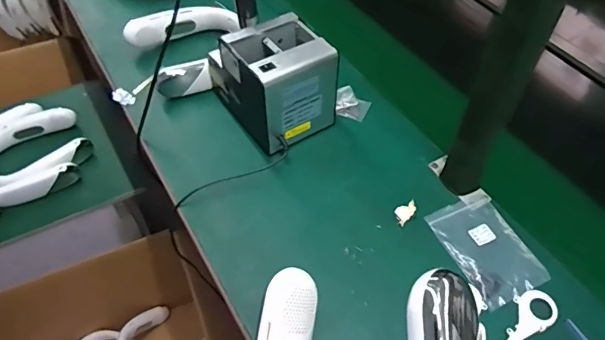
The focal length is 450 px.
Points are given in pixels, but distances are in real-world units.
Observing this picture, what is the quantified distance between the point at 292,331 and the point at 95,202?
30.20 inches

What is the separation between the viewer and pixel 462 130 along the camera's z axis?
0.571 metres

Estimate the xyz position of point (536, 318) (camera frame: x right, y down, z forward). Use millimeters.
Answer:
(288, 183, 532)

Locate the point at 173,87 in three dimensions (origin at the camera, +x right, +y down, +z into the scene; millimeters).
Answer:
(-220, -144, 799)

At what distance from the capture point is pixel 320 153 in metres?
0.706

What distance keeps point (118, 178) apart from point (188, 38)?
0.353 m

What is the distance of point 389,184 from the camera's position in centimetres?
66.7

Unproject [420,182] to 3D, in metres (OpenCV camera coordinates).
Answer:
(0.179, 0.019, 0.665)

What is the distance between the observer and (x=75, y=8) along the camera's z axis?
970 mm

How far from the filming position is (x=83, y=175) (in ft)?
3.341

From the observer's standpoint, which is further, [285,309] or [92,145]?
[92,145]

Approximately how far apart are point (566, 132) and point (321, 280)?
3.260ft

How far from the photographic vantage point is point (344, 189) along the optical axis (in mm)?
668

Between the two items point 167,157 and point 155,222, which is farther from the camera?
point 155,222

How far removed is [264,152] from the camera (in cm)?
71.0

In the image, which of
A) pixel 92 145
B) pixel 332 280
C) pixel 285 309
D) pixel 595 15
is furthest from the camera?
pixel 595 15

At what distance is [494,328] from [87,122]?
98.3cm

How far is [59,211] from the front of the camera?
994 millimetres

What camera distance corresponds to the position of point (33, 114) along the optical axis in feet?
3.471

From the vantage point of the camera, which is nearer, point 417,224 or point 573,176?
point 417,224

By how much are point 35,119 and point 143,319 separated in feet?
1.845

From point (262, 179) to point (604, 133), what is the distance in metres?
1.013

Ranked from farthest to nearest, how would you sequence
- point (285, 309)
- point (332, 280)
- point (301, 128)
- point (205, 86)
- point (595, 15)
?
point (595, 15)
point (205, 86)
point (301, 128)
point (332, 280)
point (285, 309)
